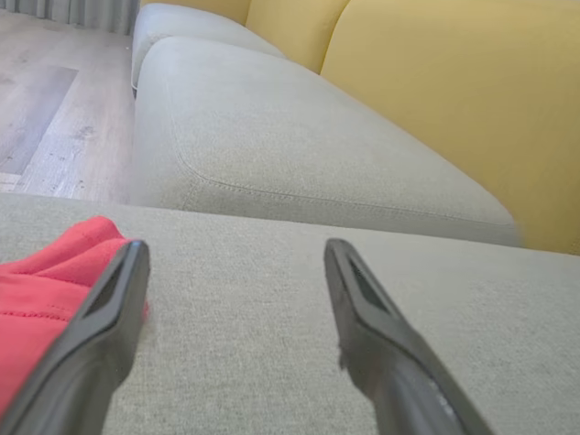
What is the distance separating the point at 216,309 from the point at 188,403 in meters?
0.066

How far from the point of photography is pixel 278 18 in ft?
6.735

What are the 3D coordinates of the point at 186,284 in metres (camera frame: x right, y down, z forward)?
(-0.061, 0.039, 0.258)

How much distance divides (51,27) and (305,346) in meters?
3.155

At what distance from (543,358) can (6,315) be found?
30.5cm

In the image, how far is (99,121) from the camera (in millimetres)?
1504

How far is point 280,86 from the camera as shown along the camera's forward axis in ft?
3.264

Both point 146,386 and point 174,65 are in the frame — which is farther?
point 174,65

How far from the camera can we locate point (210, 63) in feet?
3.475

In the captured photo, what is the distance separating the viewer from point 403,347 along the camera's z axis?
8.0 cm

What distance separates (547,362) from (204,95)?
2.175 ft

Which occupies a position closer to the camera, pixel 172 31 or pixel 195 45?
pixel 195 45

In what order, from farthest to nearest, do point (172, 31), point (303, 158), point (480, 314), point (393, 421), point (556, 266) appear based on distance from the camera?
point (172, 31)
point (303, 158)
point (556, 266)
point (480, 314)
point (393, 421)

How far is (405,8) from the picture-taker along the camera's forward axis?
1210mm

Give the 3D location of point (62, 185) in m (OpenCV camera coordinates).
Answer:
(-0.560, -0.080, 1.048)

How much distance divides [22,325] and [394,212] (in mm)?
535

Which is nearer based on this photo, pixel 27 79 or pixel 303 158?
pixel 303 158

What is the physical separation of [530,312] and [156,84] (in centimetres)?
80.9

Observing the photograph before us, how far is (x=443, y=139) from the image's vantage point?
3.225 feet

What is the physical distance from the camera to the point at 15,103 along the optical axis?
56.33 inches

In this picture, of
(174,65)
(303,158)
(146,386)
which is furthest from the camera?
(174,65)

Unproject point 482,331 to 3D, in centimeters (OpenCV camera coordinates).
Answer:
(12.4, 7.4, 30.5)

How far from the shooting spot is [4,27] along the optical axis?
2.391m
